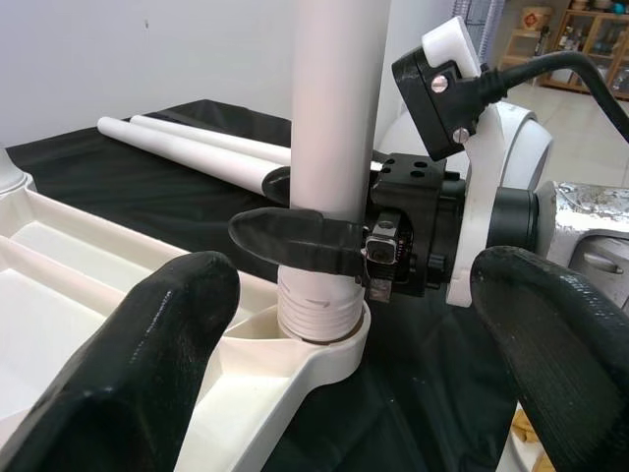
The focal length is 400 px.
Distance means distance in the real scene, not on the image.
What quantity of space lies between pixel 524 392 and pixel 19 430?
8.7 cm

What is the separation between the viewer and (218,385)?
210 millimetres

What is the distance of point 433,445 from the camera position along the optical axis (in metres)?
0.195

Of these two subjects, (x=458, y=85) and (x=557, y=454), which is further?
(x=458, y=85)

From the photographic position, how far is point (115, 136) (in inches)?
20.27

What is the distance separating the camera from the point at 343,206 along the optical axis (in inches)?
7.03

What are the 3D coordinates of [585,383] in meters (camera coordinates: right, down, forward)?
(0.042, 0.024, 0.063)

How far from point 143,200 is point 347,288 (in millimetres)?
265

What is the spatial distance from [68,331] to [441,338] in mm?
229

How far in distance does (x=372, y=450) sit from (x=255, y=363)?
73 mm

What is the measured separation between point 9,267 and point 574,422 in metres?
0.327

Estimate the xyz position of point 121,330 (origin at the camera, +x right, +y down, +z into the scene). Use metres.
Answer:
(-0.030, 0.015, 0.062)

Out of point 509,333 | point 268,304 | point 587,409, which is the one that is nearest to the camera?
point 587,409

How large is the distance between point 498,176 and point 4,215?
1.059ft

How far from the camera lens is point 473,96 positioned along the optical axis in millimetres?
147

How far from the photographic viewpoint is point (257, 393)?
0.671 feet

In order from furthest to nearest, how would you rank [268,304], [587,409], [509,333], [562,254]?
[268,304] > [562,254] > [509,333] > [587,409]

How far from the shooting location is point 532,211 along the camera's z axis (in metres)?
0.161

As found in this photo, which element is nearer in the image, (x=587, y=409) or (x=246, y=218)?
(x=587, y=409)

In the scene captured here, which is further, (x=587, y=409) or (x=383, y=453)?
(x=383, y=453)

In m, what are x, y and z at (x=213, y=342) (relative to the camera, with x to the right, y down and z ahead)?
(-0.023, 0.023, 0.088)

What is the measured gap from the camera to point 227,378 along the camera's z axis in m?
0.214

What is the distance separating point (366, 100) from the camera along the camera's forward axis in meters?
0.160
